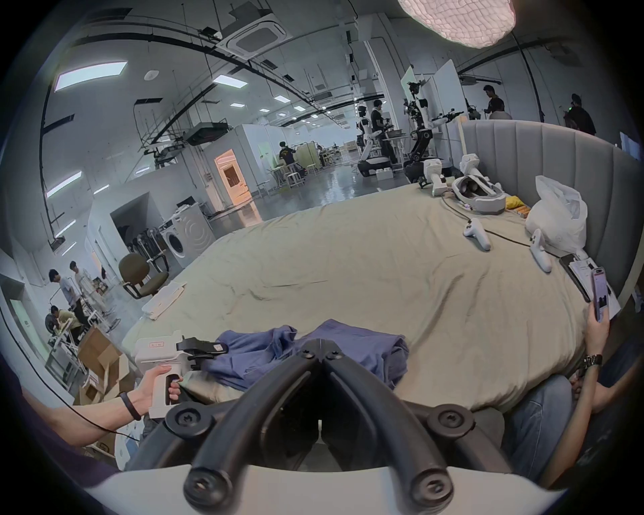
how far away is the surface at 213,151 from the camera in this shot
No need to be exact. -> 619 centimetres
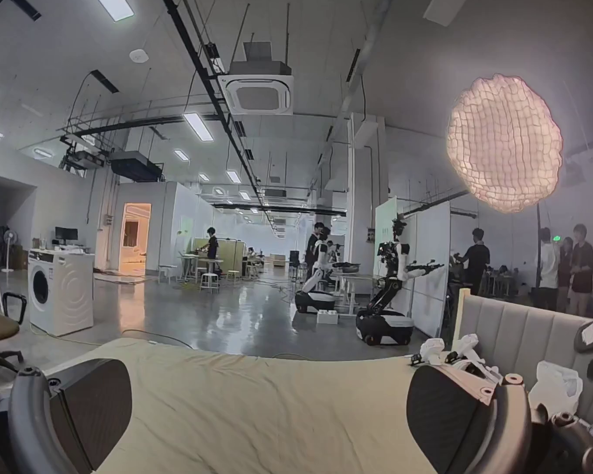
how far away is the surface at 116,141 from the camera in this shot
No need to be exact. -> 592 centimetres
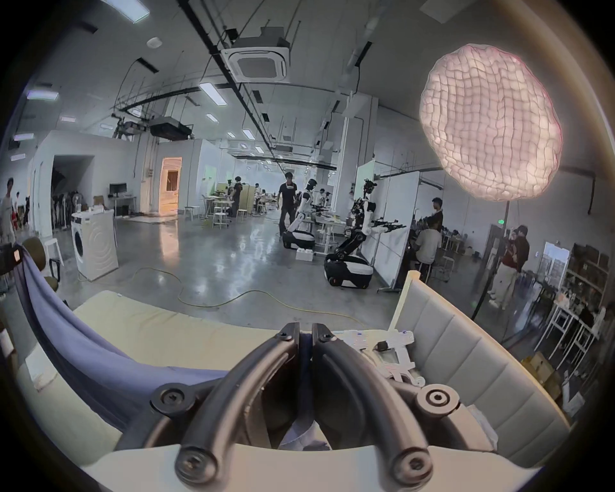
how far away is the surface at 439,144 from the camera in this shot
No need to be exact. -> 75 centimetres
